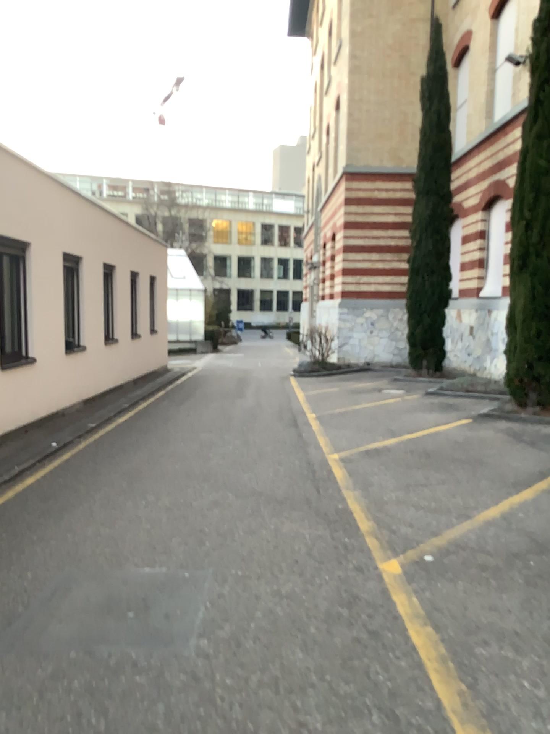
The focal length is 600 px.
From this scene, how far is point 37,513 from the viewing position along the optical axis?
191 inches

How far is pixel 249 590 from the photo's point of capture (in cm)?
364

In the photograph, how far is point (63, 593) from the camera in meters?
3.60

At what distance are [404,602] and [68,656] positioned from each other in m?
1.82

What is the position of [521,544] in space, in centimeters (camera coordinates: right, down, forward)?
(175, 131, 425)

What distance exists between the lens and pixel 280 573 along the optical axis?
3885mm

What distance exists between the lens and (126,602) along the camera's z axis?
3.49 meters

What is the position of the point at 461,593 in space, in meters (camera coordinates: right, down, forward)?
(1.11, 1.39, 3.56)

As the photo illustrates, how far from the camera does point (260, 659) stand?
9.55 ft

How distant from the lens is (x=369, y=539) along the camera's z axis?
14.3ft

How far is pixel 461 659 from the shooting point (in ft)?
9.45

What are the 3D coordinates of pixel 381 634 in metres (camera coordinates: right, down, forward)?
(0.56, 1.42, 3.12)

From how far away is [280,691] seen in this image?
2676 millimetres

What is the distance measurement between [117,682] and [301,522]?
7.39 ft
